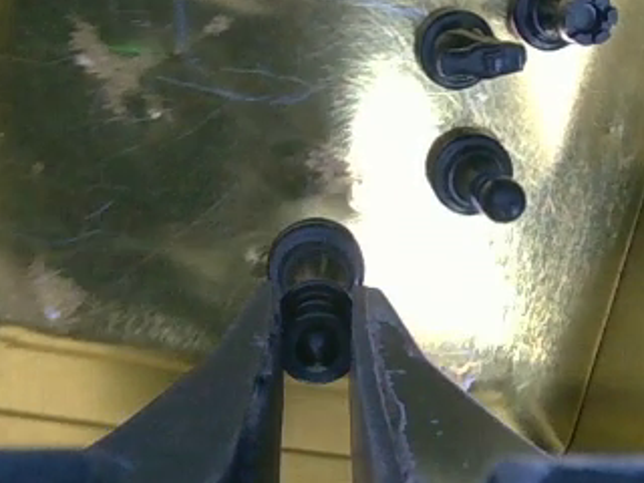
I'm trying to tell which is farther from the camera, point [93, 73] or point [312, 258]. -> point [93, 73]
What's the straight distance from point [379, 325] over to point [149, 298]? Answer in cm. -> 10.3
Find out if point [292, 137] is farther than 50 centimetres from the camera -> no
What depth does the camera see point [27, 155] at? Answer in cm. -> 19.8
What distance separates point [149, 298] from the camera? Answer in cm. -> 21.2
Does point [536, 15] lie beyond 30 centimetres of the camera? -> no
